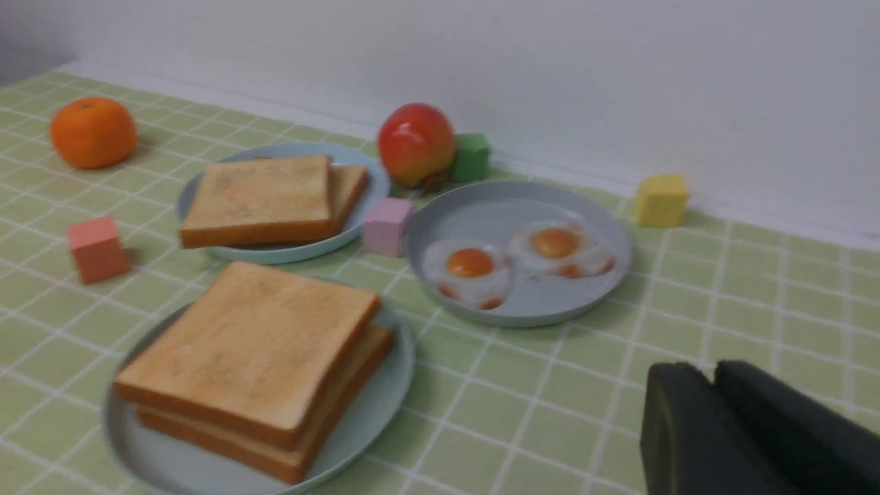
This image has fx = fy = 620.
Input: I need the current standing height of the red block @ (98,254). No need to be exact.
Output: 3 centimetres
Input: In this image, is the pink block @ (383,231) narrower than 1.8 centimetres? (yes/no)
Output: no
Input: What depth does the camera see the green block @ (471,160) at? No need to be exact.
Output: 61 centimetres
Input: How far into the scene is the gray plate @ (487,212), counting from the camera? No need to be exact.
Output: 58 centimetres
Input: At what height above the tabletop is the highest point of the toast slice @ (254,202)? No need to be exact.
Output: 4 centimetres
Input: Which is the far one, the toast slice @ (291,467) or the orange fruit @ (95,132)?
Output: the orange fruit
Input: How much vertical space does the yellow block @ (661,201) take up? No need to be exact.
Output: 4 centimetres
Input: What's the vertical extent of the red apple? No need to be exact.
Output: 8 centimetres
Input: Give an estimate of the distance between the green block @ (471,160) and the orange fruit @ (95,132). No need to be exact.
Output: 37 centimetres
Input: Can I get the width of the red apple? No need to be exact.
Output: 7 centimetres
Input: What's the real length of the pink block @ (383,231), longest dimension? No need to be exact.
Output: 5 centimetres
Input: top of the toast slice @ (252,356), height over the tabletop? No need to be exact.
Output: 5 centimetres
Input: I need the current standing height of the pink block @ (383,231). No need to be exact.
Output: 4 centimetres
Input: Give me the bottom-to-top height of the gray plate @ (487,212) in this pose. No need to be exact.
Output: 2 centimetres
